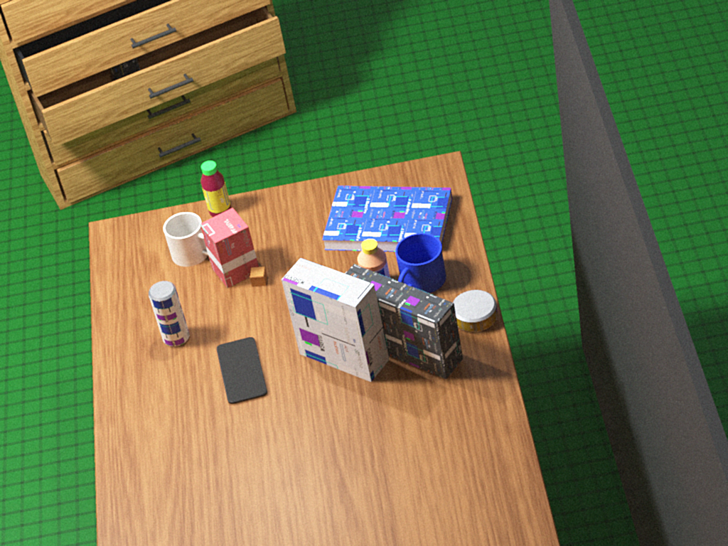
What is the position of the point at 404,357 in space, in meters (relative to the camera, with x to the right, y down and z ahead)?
(0.075, 0.158, 3.559)

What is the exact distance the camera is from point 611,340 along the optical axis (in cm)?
381.8

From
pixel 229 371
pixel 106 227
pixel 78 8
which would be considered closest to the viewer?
pixel 229 371

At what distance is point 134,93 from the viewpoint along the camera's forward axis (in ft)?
15.815

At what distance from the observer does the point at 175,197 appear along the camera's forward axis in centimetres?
504.4

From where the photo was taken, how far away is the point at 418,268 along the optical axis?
143.44 inches

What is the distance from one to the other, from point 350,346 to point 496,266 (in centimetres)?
123.7

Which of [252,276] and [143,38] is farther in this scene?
[143,38]

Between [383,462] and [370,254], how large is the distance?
448mm

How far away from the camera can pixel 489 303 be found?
359.8 cm

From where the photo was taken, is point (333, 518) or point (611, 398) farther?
point (611, 398)

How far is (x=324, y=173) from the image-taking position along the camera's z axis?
502.8cm

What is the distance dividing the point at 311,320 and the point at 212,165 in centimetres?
51.3

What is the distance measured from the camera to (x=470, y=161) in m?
4.977

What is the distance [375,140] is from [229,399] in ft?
5.486

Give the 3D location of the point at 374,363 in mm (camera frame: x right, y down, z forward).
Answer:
(19, 168, 3533)

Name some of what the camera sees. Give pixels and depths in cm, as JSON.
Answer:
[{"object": "bottle", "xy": [215, 189], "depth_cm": 388.6}, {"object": "book", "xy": [385, 215], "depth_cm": 382.8}]

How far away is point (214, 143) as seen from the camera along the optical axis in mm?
5171
